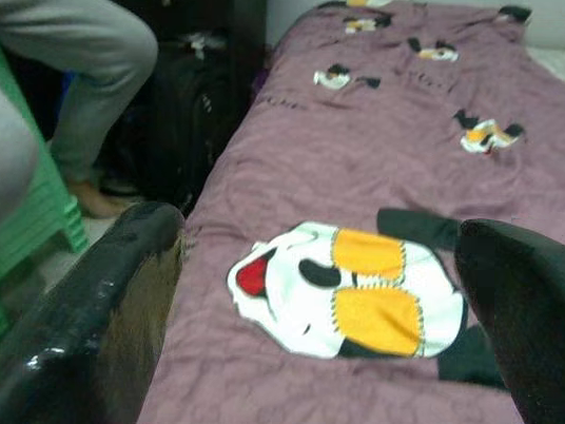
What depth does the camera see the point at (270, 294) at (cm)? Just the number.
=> 34.2
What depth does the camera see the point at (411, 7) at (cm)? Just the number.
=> 121.2
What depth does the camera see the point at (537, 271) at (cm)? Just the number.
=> 7.0
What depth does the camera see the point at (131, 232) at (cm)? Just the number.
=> 7.9
